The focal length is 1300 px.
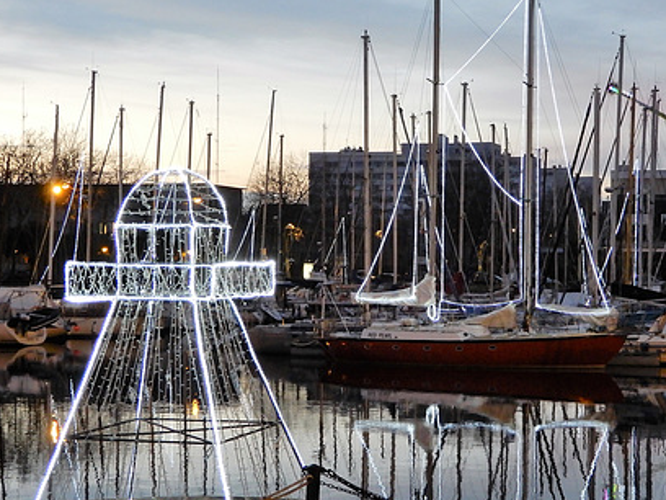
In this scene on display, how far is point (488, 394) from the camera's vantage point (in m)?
38.3

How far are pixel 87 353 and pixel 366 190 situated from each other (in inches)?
570

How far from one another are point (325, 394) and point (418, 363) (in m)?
7.49

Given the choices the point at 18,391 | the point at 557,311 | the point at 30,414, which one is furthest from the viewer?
the point at 557,311

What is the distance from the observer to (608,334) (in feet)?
143

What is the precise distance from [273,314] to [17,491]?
4070 centimetres

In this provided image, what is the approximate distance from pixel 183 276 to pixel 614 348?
102ft

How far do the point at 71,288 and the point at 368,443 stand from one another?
14.0 meters

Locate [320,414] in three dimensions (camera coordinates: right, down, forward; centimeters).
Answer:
(-32, 429, 3395)

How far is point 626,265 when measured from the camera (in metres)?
61.6

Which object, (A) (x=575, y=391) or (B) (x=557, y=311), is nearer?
(A) (x=575, y=391)

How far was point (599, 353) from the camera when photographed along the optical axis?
43811 mm

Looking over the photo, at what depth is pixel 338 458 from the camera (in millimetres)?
25736

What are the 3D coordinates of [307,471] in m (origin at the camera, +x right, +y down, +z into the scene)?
(-0.26, 2.29, 13.46)

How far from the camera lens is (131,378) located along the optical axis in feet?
147

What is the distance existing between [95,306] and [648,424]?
37549mm

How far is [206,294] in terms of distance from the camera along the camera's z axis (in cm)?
1493

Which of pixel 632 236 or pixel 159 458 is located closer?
pixel 159 458

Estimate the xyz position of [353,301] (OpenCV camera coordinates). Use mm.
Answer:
(865, 2177, 54960)

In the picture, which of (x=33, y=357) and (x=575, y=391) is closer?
(x=575, y=391)

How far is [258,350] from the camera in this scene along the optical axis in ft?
180

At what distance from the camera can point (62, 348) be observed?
5671 centimetres

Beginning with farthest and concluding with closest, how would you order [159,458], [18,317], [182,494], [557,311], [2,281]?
[2,281] → [18,317] → [557,311] → [159,458] → [182,494]
